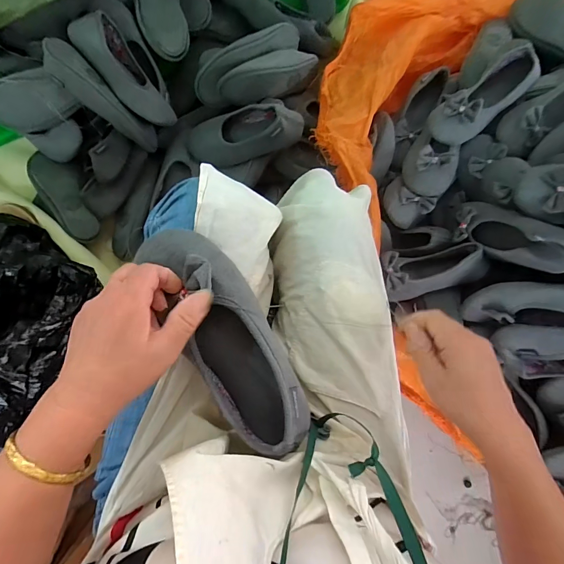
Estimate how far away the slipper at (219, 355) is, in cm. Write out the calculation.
Opposite edges: (165, 229), (290, 452)
True size across the line of sight ≈ 24.2 cm
Size in pixels = √((290 − 165)² + (452 − 229)²) = 256 px
Focal length ≈ 360 px
Depth = focal length × true size ÷ size in pixels = 360 × 24.2 ÷ 256 = 34.0 cm
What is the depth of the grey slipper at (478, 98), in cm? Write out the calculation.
Opposite edges: (431, 137), (538, 57)
True size across the line of sight ≈ 26.0 cm
Size in pixels = √((538 − 431)² + (137 − 57)²) = 134 px
Depth = focal length × true size ÷ size in pixels = 360 × 26.0 ÷ 134 = 69.9 cm
